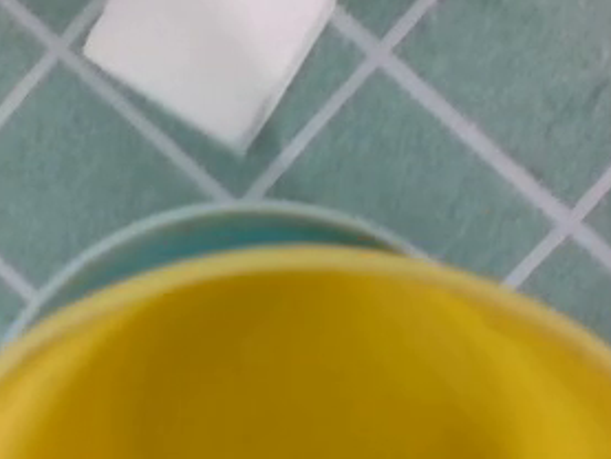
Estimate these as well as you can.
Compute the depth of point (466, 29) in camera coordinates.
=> Estimated at 10.7 in.
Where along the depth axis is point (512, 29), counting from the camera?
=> Approximately 10.7 in.
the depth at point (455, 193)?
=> Point (455, 193) sits about 10.7 in away.
